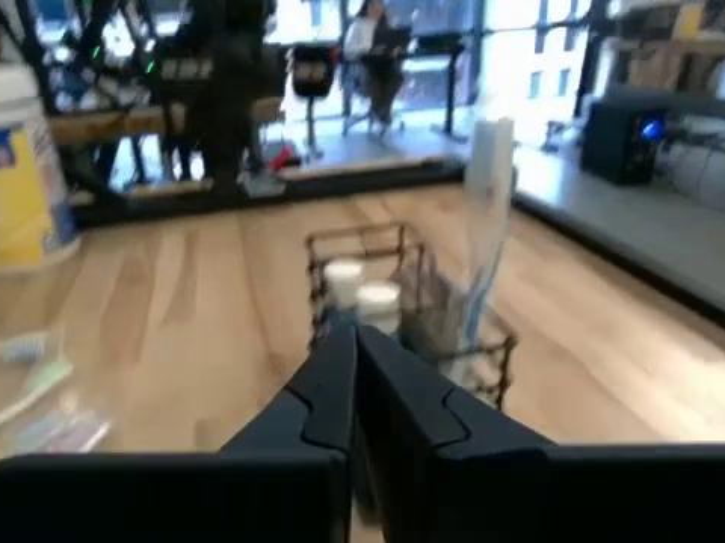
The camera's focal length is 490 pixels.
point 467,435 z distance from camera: 6 cm
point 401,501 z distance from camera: 8 cm
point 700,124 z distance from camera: 315 cm
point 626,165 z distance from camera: 312 cm
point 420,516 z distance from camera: 7 cm
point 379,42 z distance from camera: 406 cm
